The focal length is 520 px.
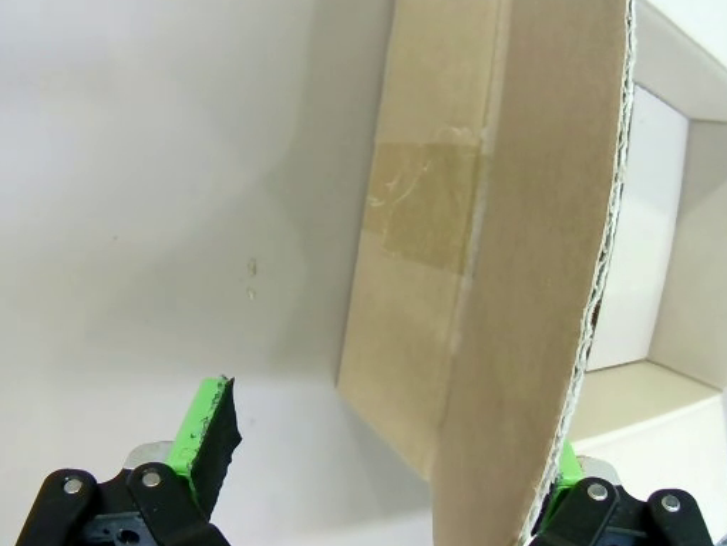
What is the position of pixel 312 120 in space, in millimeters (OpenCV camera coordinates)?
(-27, -81, 264)

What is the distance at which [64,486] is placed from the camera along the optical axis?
84 millimetres

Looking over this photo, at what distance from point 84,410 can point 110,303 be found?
0.06 m

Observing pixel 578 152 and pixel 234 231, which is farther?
pixel 234 231

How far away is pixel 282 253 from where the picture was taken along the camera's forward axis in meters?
0.27

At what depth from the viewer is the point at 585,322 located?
11.0 cm

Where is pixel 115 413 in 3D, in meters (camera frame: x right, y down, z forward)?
(-0.132, 0.076, 0.248)

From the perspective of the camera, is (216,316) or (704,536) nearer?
(704,536)

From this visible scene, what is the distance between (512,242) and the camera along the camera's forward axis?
161 millimetres

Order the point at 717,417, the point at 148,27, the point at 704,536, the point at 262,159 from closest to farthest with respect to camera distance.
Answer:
the point at 704,536 → the point at 148,27 → the point at 262,159 → the point at 717,417

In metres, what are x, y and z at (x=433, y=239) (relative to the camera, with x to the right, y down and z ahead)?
(0.030, -0.014, 0.218)

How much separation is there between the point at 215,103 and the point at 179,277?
9.0cm

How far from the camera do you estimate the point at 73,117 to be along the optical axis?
0.686ft

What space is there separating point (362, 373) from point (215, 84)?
6.63 inches

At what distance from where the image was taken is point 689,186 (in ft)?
1.38

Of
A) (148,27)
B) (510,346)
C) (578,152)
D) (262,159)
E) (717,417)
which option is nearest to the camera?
(578,152)

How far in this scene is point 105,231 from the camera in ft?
0.75

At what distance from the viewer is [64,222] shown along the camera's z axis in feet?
0.71

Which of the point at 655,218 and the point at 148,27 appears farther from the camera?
the point at 655,218

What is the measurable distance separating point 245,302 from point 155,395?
0.07 meters

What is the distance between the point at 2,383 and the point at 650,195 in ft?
1.63

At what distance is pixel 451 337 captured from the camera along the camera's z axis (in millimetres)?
202

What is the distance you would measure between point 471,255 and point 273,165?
121 mm
